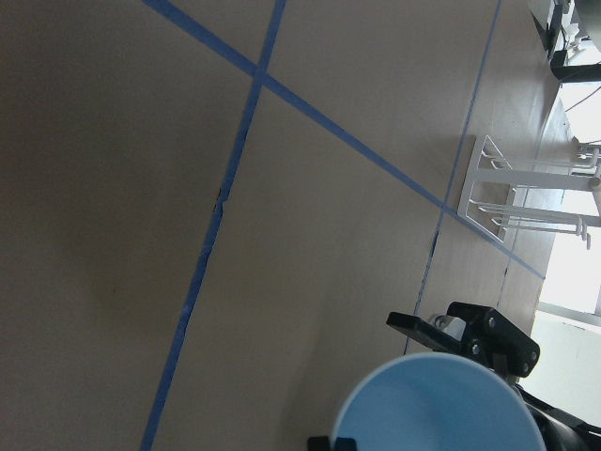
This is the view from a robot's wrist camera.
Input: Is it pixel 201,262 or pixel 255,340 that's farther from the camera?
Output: pixel 255,340
